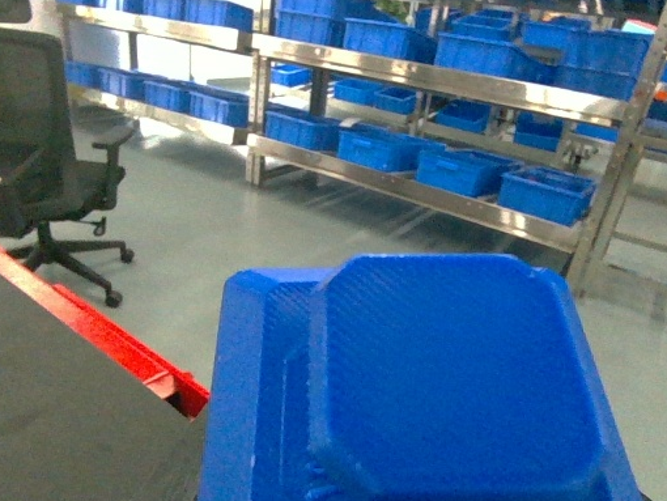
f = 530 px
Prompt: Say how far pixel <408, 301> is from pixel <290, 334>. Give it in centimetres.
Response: 1.7 cm

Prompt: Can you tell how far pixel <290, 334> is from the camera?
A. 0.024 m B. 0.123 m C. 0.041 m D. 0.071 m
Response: D

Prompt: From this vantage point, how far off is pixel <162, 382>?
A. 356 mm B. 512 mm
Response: B

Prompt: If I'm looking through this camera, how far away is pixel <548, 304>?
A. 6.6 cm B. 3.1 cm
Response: A

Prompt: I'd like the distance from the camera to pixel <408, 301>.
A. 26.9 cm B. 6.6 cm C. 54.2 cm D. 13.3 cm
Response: B

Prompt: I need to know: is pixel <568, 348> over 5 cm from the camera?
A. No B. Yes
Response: B

